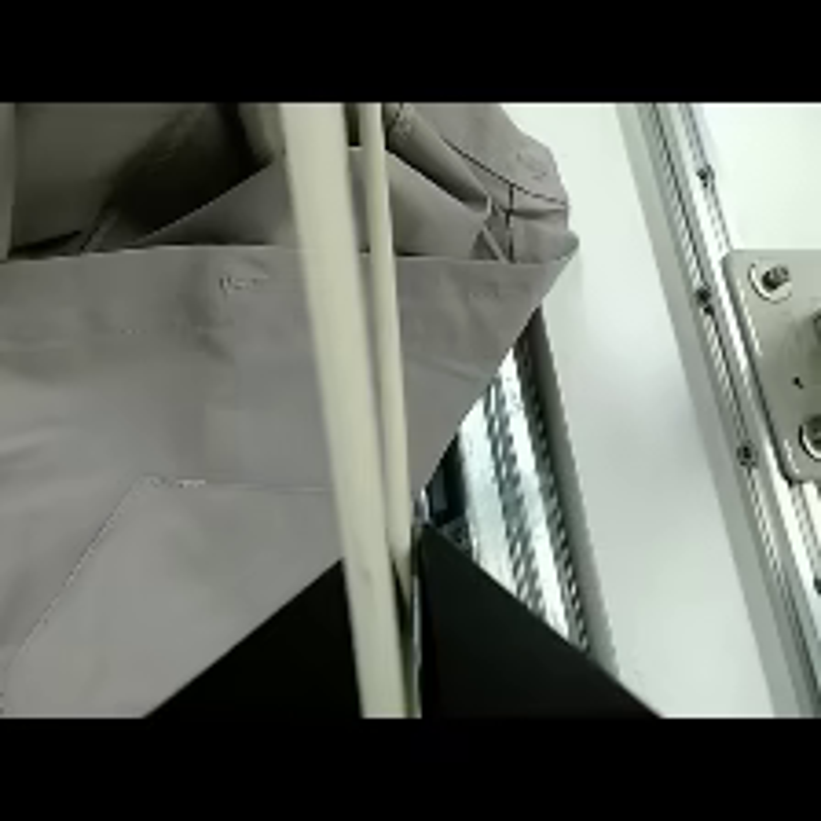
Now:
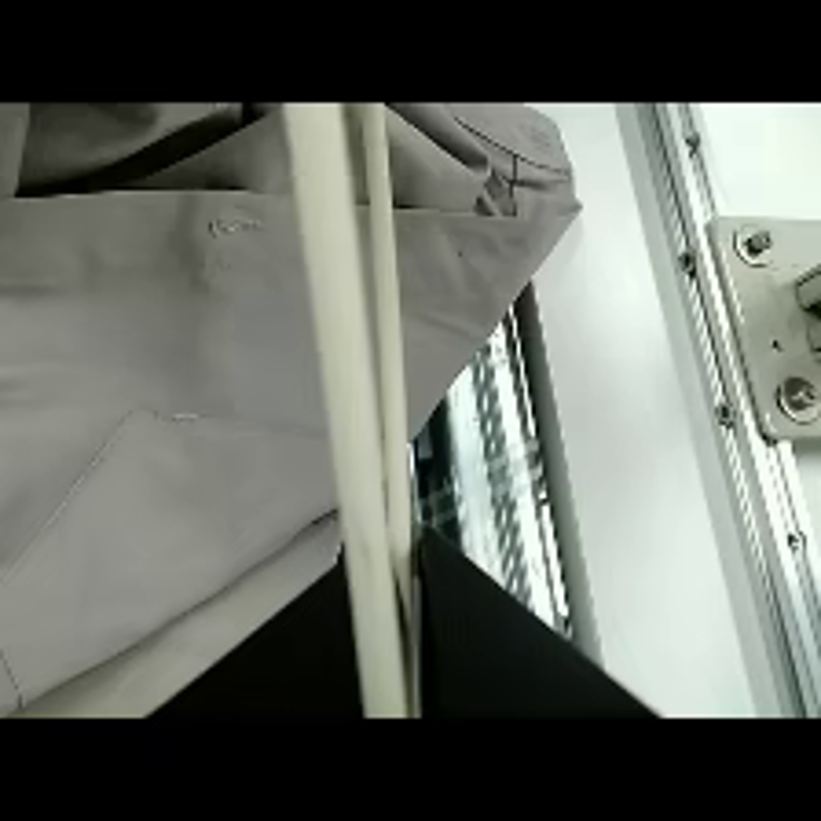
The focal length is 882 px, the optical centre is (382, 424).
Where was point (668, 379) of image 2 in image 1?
[687, 419]
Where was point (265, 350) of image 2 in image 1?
[273, 409]
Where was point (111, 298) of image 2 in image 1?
[116, 362]
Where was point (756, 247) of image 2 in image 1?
[774, 281]
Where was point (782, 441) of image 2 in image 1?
[807, 483]
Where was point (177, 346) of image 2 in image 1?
[184, 409]
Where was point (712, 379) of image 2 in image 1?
[733, 420]
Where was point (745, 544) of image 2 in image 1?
[771, 585]
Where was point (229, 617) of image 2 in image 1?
hidden
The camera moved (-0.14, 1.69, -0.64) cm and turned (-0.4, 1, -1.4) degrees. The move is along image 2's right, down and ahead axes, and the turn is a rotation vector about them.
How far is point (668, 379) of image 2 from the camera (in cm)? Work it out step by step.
Same point in image 1: (687, 419)
Lens distortion: small
Corrected for the turn = (687, 419) rotated by (0.4, -1, 1.4) degrees = (670, 420)
Parallax in y = 420 - 379 = 41 px
Pixels from centre = 420 - 424 = -4 px
Depth = (focal length × move down - pixels from centre × move ahead) / parallax = (882 × 1.69 - (-4) × (-0.64)) / 41 = (1490.58 - 2.56) / 41 = 1488.02 / 41 = 36.3 cm
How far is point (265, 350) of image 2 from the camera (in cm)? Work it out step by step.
Same point in image 1: (273, 409)
Lens distortion: small
Corrected for the turn = (273, 409) rotated by (0.4, -1, 1.4) degrees = (258, 400)
Parallax in y = 400 - 350 = 50 px
Pixels from centre = 400 - 424 = -24 px
Depth = (focal length × move down - pixels from centre × move ahead) / parallax = (882 × 1.69 - (-24) × (-0.64)) / 50 = (1490.58 - 15.36) / 50 = 1475.22 / 50 = 29.5 cm
